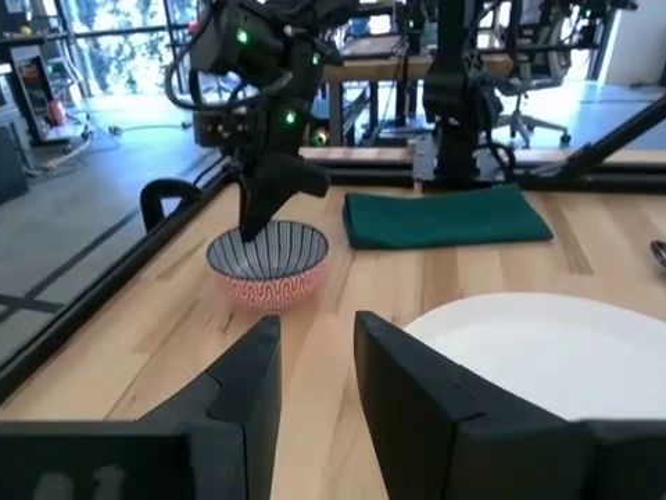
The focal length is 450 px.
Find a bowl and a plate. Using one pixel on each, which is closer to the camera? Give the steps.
Bowl: at (289, 278), depth ≈ 41.4 cm
Plate: at (588, 359), depth ≈ 35.6 cm
Comparison: 35.6 < 41.4
Closer to the camera: plate
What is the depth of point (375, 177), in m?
0.703
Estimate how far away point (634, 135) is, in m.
0.572
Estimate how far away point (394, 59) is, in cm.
183.4
